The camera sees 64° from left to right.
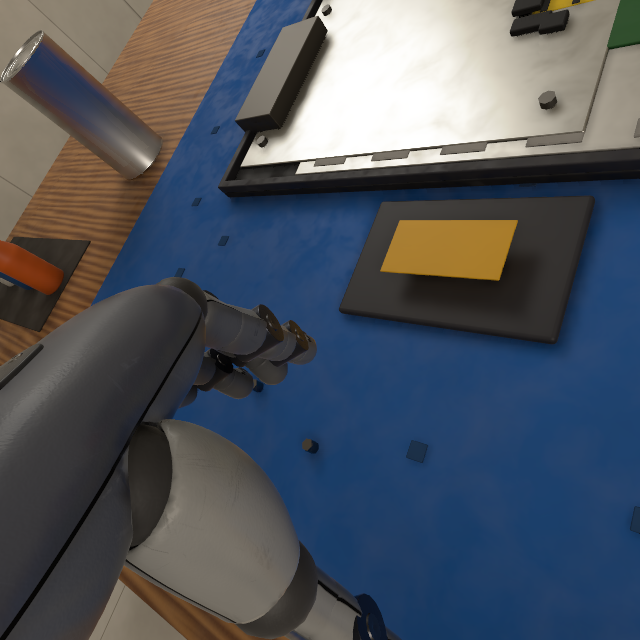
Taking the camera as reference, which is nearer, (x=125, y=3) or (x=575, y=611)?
(x=575, y=611)

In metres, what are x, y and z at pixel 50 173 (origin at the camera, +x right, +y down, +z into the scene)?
(-0.699, -0.380, 1.331)

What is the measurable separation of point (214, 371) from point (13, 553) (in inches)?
5.73

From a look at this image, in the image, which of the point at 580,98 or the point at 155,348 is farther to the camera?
the point at 580,98

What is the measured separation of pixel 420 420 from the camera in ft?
1.463

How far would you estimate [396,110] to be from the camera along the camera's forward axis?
2.025ft

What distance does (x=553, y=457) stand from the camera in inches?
14.78

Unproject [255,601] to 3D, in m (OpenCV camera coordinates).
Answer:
(-0.013, 0.058, 0.105)

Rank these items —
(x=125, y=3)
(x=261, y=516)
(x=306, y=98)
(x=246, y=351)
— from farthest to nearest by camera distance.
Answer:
(x=125, y=3)
(x=306, y=98)
(x=246, y=351)
(x=261, y=516)

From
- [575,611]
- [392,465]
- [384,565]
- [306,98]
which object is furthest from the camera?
[306,98]

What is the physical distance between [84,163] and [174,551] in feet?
4.329

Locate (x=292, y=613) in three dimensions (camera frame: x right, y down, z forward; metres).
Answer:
(-0.006, 0.064, 0.112)

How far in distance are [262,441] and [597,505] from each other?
309 millimetres

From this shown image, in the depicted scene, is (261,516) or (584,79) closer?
(261,516)

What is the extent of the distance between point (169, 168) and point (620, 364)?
0.805 m

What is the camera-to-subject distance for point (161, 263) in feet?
2.631

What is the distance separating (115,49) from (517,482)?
231.7 cm

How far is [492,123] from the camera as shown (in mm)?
524

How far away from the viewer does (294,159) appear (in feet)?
2.265

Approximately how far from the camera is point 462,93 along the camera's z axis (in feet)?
1.861

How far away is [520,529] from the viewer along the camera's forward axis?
0.367m

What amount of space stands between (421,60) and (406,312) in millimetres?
346

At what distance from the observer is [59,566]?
0.070 metres
